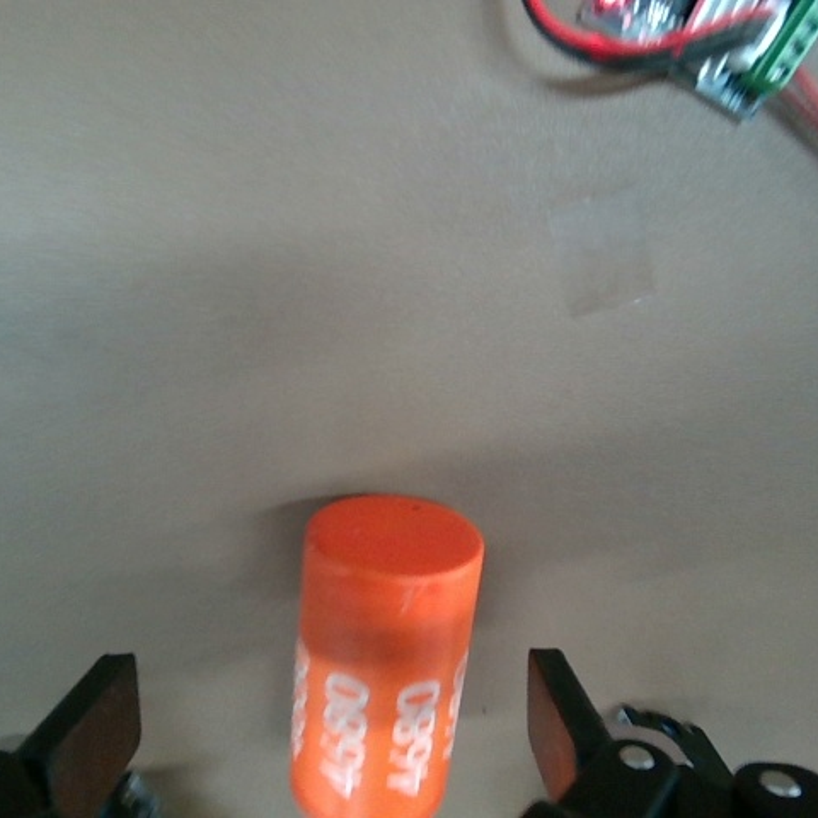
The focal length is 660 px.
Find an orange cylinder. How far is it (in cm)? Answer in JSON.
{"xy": [391, 571], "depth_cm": 15.6}
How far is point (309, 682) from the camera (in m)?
0.17
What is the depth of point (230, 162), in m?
0.16
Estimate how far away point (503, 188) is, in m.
0.17
